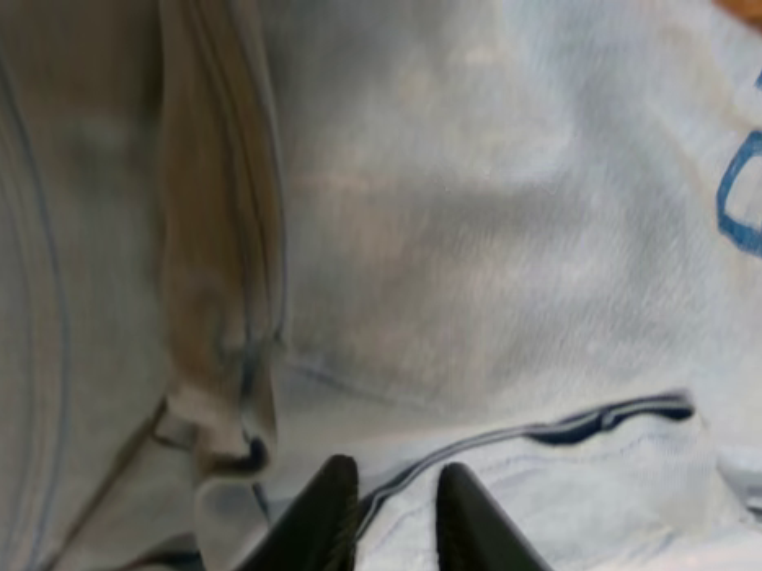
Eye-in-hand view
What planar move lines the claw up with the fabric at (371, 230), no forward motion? Left: 6 mm, up: 32 mm
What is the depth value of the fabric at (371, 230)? Around 122 mm
